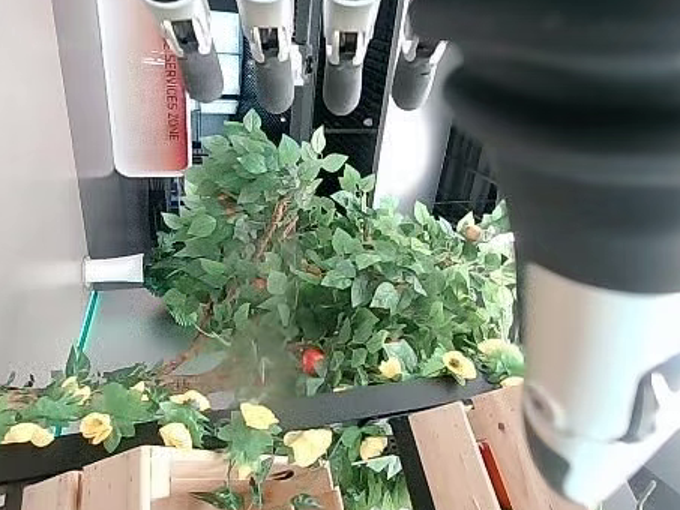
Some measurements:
How do pixel (355, 240) and pixel (512, 221) compare, which is closer to the camera?
[a] pixel (512, 221) [b] pixel (355, 240)
[a]
Given pixel (294, 333) and pixel (533, 257), return the one closer to the camera.
[a] pixel (294, 333) [b] pixel (533, 257)
[b]
is pixel (285, 239) more distant from the lens than pixel (533, 162)
[a] Yes [b] No
[a]
Please give distance of pixel (679, 114) from pixel (355, 240).
[a] 1398 mm [b] 786 mm
[a]
Estimate how far from the lens pixel (679, 114) is.
[a] 65 mm [b] 95 mm
[a]
